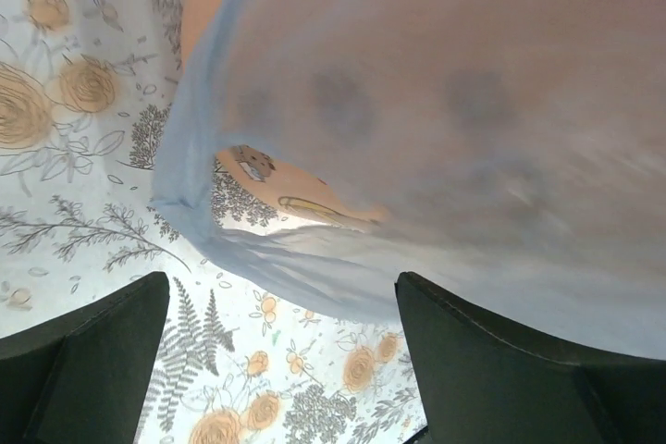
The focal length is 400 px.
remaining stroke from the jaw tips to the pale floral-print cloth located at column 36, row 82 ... 4.0 in
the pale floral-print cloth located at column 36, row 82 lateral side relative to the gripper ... Left
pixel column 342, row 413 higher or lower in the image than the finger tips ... Lower
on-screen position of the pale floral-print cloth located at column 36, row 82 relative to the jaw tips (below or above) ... Above
